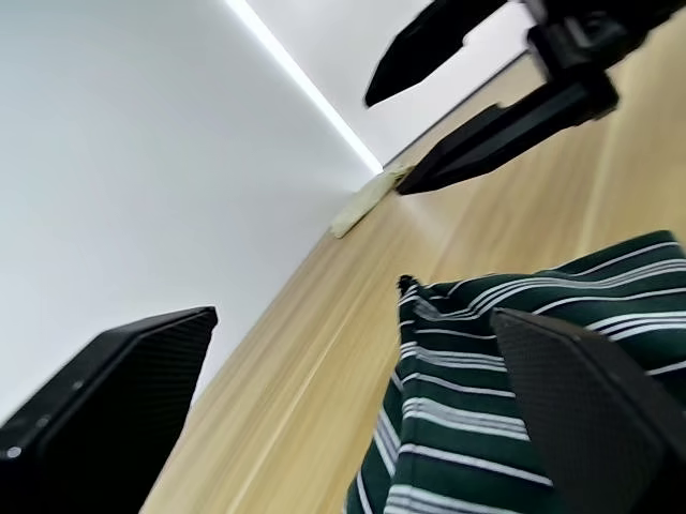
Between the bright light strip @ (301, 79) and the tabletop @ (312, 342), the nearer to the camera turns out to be the tabletop.
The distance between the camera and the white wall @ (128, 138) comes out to 61.9 cm.
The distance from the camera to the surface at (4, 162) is 51.0 cm.
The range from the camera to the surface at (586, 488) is 6.1 cm.
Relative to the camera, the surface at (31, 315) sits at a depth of 49.5 cm.
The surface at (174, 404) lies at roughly 7.6 cm from the camera.
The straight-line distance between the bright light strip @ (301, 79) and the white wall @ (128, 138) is 46.1 cm.
